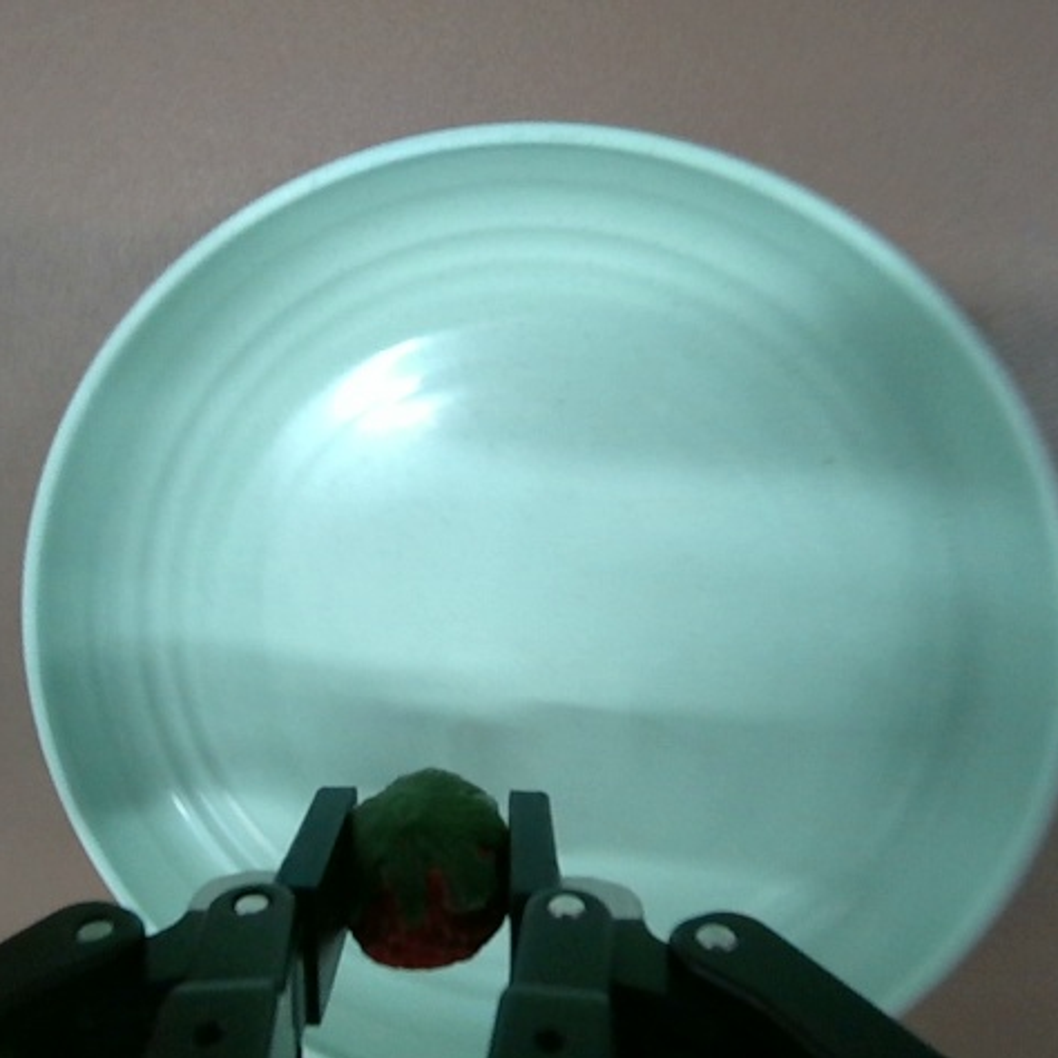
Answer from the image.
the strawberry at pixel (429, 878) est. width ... 2.4 cm
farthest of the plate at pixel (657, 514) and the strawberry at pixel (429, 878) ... The plate
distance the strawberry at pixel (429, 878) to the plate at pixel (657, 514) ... 8.4 cm
